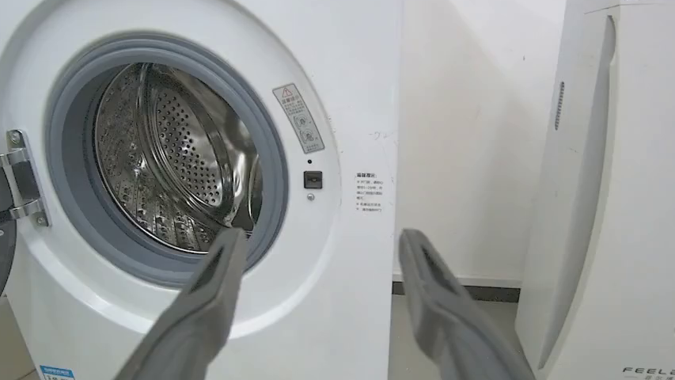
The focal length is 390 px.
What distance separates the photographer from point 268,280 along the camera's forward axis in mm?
520

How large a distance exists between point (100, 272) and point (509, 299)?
0.94 meters

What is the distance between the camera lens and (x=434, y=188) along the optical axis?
3.166 feet

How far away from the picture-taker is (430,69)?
893mm

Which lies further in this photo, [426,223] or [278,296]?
[426,223]

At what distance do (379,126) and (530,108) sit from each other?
2.023ft

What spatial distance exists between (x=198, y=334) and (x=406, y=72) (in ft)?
2.92

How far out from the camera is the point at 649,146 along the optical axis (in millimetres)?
536

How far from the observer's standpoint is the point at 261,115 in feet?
1.48

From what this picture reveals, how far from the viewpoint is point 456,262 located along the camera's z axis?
100.8 centimetres

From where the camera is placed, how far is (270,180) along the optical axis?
0.47 meters

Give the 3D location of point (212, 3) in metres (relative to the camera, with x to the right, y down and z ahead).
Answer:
(-0.133, -0.198, 0.419)

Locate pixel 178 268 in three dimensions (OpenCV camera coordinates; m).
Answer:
(-0.232, 0.114, 0.548)

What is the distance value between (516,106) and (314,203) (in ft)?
2.06

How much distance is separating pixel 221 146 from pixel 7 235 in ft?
1.47

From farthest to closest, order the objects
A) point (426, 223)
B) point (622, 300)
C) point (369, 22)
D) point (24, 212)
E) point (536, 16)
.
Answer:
1. point (426, 223)
2. point (536, 16)
3. point (622, 300)
4. point (24, 212)
5. point (369, 22)

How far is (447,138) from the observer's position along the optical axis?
93.0 centimetres

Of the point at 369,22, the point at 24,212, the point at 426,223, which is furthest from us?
the point at 426,223

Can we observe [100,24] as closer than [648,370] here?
Yes

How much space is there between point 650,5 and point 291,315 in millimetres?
591

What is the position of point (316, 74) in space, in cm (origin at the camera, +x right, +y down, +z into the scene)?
(-2.3, -12.0, 41.3)

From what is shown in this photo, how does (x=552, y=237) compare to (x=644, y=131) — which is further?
(x=552, y=237)

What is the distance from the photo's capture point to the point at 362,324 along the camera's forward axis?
1.647ft
